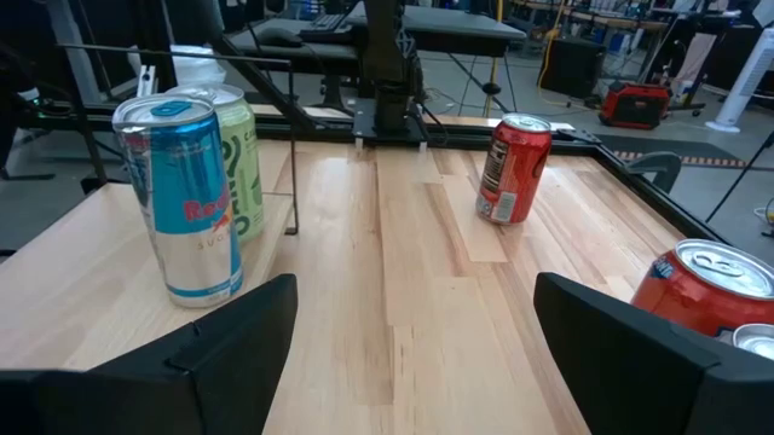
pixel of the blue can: (183, 199)
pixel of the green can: (238, 158)
